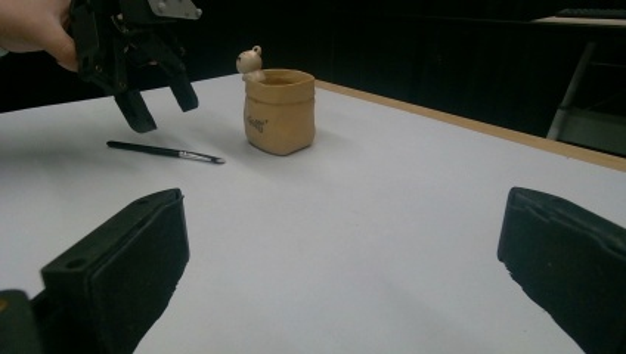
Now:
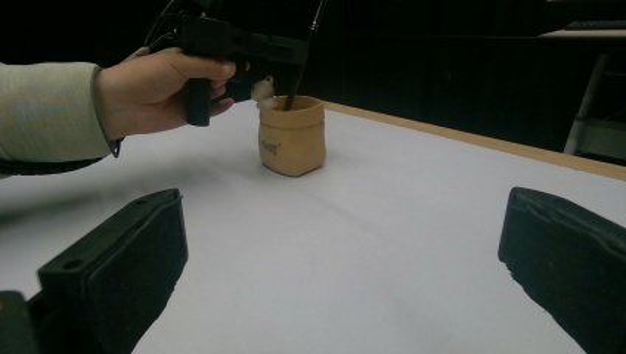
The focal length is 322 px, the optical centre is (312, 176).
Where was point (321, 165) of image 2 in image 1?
[309, 145]
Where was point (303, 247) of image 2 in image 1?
[290, 231]
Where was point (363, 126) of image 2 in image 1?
[354, 105]
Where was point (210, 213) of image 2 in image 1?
[190, 192]
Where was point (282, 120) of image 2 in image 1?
[270, 94]
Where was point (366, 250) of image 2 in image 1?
[358, 235]
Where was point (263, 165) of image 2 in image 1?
[248, 143]
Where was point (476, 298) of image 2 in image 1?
[472, 289]
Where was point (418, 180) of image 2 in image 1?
[411, 163]
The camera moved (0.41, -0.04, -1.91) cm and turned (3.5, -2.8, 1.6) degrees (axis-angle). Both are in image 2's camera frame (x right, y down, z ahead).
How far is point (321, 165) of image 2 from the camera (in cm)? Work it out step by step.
In image 1: (309, 145)
Lens distortion: small
Without the rotation = (309, 145) rotated by (-3.5, 2.8, -1.6) degrees = (324, 165)
Parallax in x = 324 - 321 = 3 px, too small to triangulate
Depth ~ 38.8 cm
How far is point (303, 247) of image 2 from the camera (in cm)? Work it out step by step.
In image 1: (290, 231)
Lens distortion: small
Without the rotation = (290, 231) rotated by (-3.5, 2.8, -1.6) degrees = (307, 252)
Parallax in y = 252 - 247 = 5 px, too small to triangulate
Depth ~ 25.9 cm
